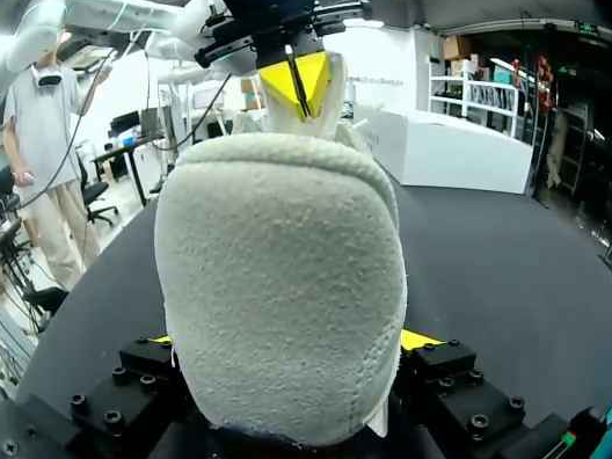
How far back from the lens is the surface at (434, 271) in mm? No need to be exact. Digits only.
180

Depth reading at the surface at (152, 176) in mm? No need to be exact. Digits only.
2096

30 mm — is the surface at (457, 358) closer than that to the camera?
No

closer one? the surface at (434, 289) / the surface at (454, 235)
surface at (434, 289)

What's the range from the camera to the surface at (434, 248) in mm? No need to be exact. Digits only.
207

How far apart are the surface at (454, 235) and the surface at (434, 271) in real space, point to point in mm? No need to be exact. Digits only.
74

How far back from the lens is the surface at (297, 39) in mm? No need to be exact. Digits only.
135

